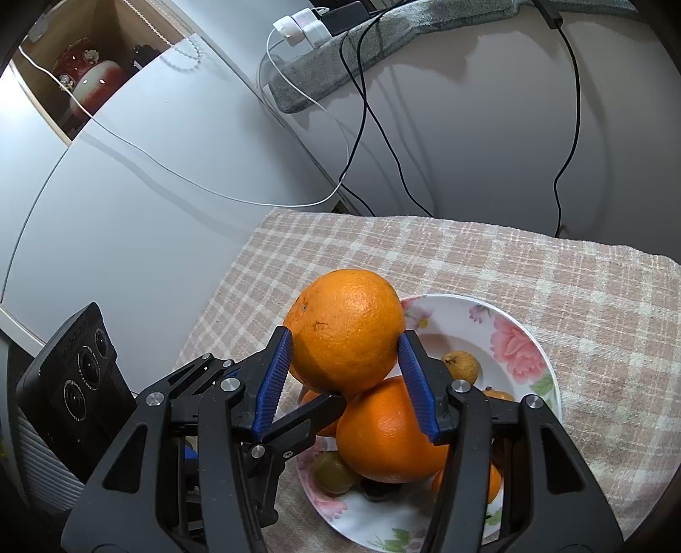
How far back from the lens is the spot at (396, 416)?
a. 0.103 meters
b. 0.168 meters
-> a. 0.103 meters
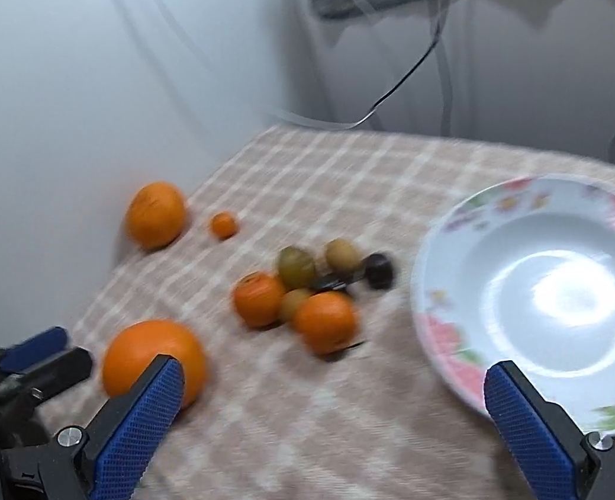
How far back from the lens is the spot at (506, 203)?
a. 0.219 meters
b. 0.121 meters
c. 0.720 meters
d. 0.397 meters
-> a. 0.219 meters
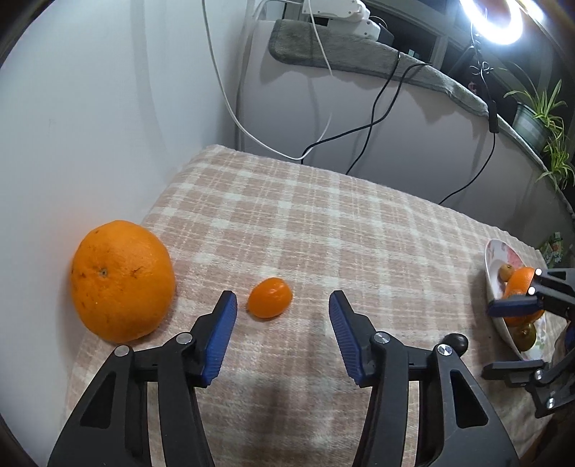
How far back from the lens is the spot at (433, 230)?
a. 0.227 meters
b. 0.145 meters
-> a. 0.227 meters
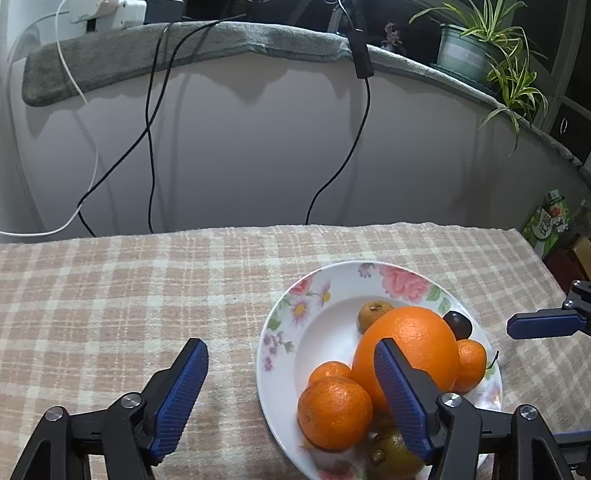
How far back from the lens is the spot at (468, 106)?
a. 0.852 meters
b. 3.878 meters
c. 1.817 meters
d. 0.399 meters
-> d. 0.399 meters
